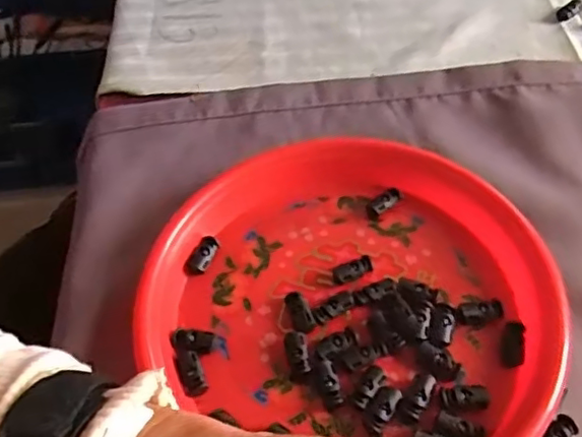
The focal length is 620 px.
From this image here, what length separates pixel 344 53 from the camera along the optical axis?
1.854 feet

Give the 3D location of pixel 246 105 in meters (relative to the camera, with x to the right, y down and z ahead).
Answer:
(-0.037, -0.095, 0.516)

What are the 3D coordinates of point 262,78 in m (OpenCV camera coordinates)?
(-0.025, -0.123, 0.545)

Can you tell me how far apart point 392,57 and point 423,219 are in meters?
0.181

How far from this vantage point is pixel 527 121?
490 mm

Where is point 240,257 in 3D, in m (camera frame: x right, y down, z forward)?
(-0.036, 0.027, 0.432)

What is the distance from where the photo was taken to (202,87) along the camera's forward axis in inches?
21.21

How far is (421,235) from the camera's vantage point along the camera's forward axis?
43.7 centimetres

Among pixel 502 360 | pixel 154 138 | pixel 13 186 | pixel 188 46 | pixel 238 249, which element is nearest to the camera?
pixel 502 360

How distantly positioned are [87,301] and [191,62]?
0.845 feet

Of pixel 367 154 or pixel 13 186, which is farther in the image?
pixel 13 186

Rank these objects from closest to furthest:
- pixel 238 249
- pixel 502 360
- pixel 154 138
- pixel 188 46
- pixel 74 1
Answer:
pixel 502 360 < pixel 238 249 < pixel 154 138 < pixel 188 46 < pixel 74 1

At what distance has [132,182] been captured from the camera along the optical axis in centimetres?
47.5

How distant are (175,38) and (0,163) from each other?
0.387m

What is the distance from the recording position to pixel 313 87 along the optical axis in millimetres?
529

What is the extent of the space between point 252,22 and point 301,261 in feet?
0.928

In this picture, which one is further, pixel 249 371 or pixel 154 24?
pixel 154 24

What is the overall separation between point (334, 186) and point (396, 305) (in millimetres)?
113

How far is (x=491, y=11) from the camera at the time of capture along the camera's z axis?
57.7 centimetres

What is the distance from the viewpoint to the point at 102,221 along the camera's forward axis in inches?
17.90

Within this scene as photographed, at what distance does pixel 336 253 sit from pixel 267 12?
11.51 inches

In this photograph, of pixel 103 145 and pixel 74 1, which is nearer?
pixel 103 145

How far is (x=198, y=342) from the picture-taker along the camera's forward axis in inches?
15.21
